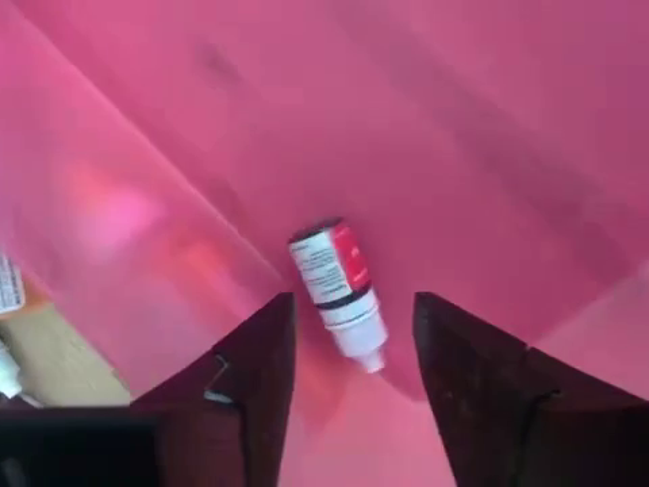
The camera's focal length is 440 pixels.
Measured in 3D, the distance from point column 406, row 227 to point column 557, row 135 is 4.9 cm.
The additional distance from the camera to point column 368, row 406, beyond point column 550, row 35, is 4.1 cm.
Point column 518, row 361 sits 7.0 cm from the camera.
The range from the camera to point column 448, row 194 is 13.1 cm.
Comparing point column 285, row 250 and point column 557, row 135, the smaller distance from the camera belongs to point column 557, row 135.
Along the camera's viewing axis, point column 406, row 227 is 13.7 cm out.
